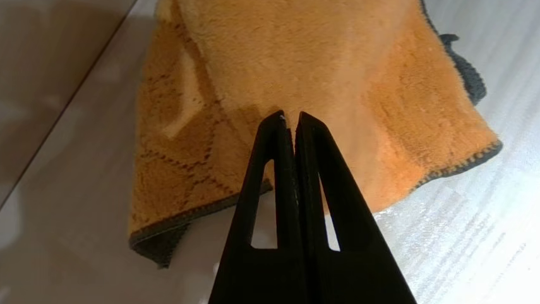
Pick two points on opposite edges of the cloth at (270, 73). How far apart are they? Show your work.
True size ≈ 13.8 cm
Edges: (136, 108), (436, 31)
Size in the image = √((436 - 136)² + (108 - 31)²) = 310 px
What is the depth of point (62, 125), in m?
0.212
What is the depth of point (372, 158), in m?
0.173
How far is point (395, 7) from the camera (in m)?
0.155
